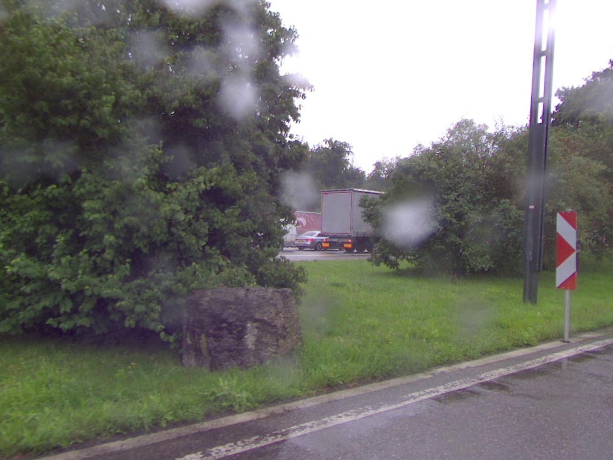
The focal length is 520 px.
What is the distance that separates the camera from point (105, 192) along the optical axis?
4.91 meters

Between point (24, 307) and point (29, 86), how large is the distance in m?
2.18

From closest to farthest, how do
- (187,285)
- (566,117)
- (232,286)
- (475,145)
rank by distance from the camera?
(187,285) < (232,286) < (475,145) < (566,117)

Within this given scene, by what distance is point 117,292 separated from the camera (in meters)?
5.08

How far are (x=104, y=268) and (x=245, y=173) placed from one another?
192 cm

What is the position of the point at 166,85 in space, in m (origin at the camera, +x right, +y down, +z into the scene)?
(-1.49, -1.47, 5.40)

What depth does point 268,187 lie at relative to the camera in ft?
27.1

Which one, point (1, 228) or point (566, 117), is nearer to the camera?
point (1, 228)

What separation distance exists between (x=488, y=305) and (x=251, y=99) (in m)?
5.39

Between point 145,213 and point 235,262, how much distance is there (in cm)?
139

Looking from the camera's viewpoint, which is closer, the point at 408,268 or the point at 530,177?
the point at 530,177

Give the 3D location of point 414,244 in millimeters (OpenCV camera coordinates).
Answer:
(2806, 362, 14126)

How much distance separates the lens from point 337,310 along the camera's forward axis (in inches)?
314

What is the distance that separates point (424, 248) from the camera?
14.0 metres

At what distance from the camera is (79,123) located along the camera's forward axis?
15.8 ft

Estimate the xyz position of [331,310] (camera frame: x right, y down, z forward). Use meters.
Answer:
(0.36, 1.17, 8.00)

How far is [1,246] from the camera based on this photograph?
213 inches

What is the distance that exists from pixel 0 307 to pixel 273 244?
145 inches

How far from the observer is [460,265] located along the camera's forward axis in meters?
14.9

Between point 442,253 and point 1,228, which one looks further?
point 442,253

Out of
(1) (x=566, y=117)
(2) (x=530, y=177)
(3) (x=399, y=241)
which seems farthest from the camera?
(1) (x=566, y=117)

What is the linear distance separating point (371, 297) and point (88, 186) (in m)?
5.81

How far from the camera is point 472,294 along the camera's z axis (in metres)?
10.6
